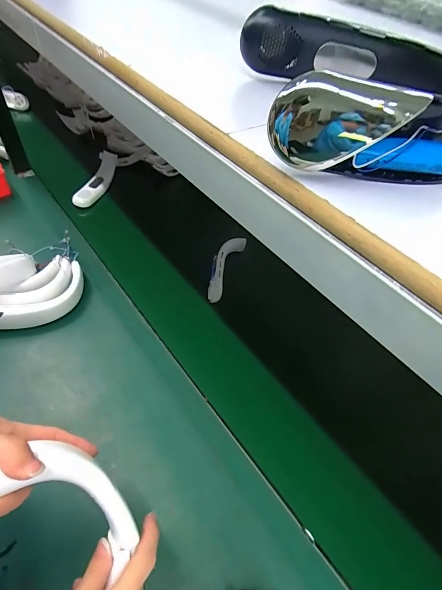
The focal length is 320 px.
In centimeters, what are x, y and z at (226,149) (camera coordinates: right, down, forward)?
(0.4, -10.9, 23.9)

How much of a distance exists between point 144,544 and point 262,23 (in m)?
0.47

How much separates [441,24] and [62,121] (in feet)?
3.77

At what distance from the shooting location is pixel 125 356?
23.76 inches

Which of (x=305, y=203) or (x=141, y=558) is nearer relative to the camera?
(x=305, y=203)

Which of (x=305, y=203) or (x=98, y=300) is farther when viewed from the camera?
(x=98, y=300)

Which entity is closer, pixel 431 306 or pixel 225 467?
pixel 431 306

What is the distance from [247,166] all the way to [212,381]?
1.887ft

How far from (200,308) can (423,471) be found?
597mm

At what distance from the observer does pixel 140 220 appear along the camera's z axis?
1.03m

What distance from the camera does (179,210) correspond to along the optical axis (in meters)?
1.03

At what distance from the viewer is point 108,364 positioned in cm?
58.8

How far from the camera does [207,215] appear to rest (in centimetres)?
103.5

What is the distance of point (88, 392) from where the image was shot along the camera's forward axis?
557mm

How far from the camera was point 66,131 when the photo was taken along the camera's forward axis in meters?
1.16

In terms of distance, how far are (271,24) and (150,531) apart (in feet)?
1.53

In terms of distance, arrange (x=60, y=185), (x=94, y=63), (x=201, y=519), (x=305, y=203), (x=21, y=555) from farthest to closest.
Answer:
(x=60, y=185) → (x=201, y=519) → (x=21, y=555) → (x=94, y=63) → (x=305, y=203)

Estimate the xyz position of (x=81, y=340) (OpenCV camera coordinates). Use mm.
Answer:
(-270, 88, 620)

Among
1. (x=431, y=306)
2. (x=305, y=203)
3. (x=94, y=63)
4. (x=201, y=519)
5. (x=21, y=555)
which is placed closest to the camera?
(x=431, y=306)

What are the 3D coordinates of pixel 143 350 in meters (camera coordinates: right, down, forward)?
(-0.148, 0.106, 0.612)

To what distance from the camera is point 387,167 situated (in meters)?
0.20

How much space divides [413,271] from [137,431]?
499 millimetres

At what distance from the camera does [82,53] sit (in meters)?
0.36
